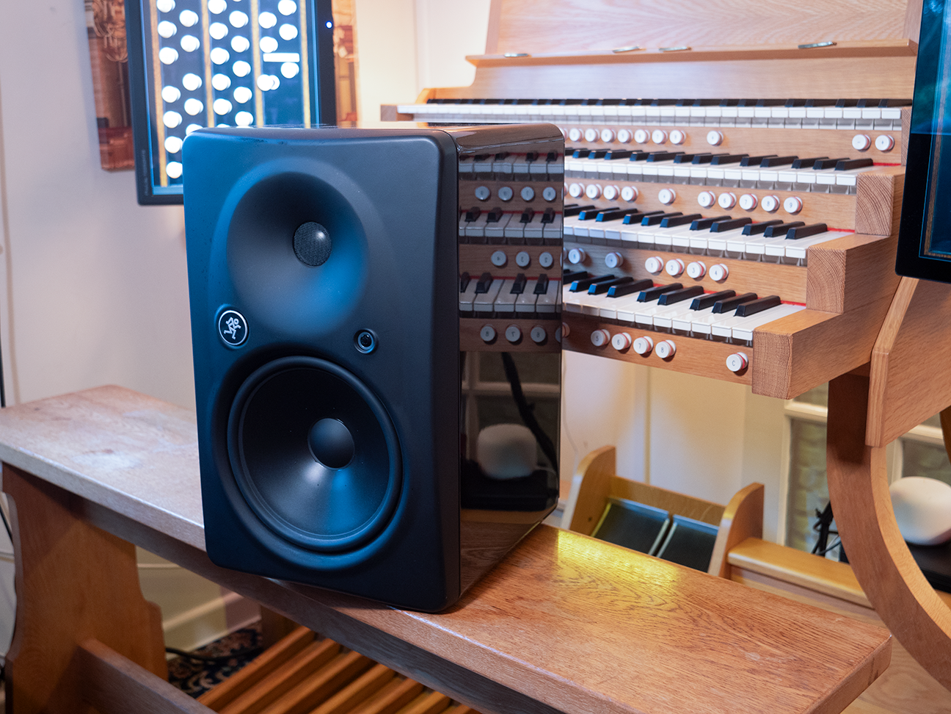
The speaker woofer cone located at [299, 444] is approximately 0.2 meters in width.
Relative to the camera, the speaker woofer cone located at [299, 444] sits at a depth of 1.2 meters.
